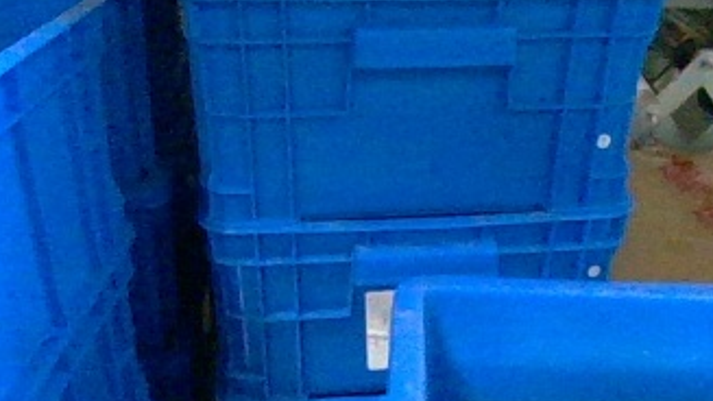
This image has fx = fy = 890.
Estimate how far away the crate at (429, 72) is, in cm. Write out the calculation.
True span: about 29.6 cm
Edge pixels: (191, 62), (638, 82)
Span in the image = sqrt((638 - 191)^2 + (82 - 62)^2) = 447 px
Depth = focal length * true span / span in the image = 890 * 29.6 / 447 = 58.9 cm
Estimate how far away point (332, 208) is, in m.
0.60
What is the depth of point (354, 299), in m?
0.63
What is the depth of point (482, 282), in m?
0.51
